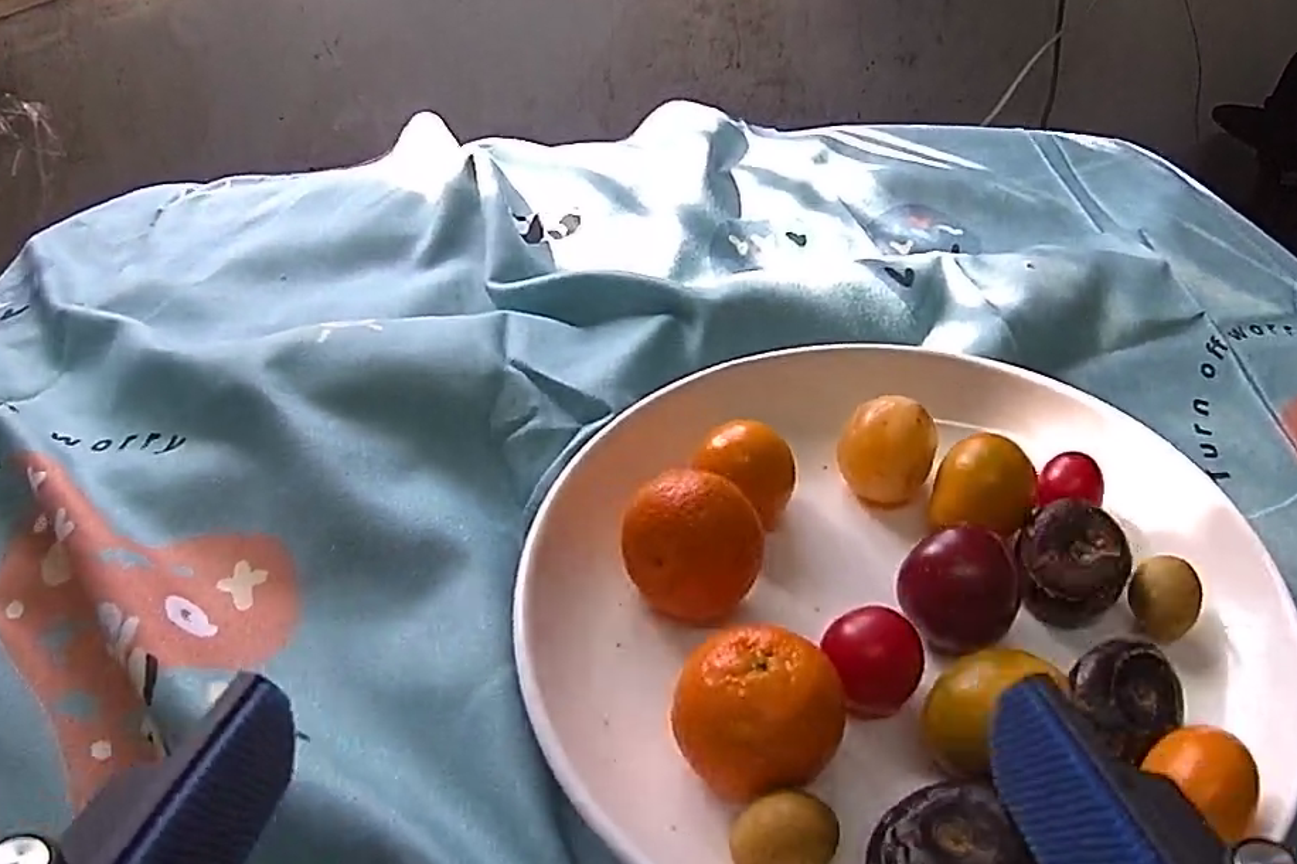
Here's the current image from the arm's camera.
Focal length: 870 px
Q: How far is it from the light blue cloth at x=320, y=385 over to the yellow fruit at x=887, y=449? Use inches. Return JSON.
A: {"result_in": 8.3}
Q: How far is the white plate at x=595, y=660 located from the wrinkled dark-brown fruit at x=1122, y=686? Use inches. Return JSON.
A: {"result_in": 6.1}
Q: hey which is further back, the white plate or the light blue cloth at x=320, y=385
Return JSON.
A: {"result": "light blue cloth"}
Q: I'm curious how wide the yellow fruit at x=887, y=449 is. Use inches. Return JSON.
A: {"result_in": 1.3}
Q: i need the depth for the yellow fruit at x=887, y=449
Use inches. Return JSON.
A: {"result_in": 11.7}
